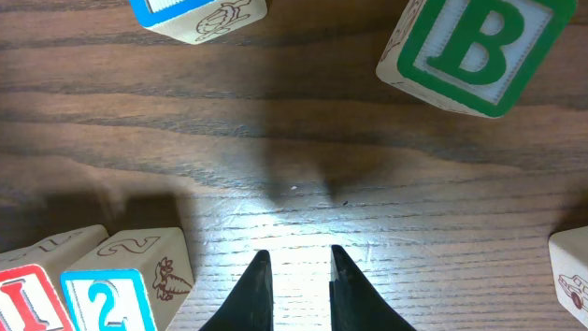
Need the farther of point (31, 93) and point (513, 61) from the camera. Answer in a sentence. Between point (31, 93) and point (513, 61), the greater distance from the camera belongs to point (31, 93).
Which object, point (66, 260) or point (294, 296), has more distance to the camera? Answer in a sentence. Looking at point (66, 260) and point (294, 296), the one further back is point (294, 296).
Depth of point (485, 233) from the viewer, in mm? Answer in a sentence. Relative to the camera, point (485, 233) sits at a depth of 111 millimetres.
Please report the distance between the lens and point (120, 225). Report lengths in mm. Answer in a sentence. The camera depth at point (120, 225) is 125 millimetres.
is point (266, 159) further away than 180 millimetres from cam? Nope.
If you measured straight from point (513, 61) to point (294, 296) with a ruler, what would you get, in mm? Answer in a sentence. The 3D distance between point (513, 61) and point (294, 296) comes to 109 millimetres.
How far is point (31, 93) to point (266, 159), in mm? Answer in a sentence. The segment joining point (31, 93) and point (266, 159) has a length of 95 millimetres.
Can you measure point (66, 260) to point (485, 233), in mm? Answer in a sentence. The actual distance between point (66, 260) and point (485, 233) is close to 151 millimetres.
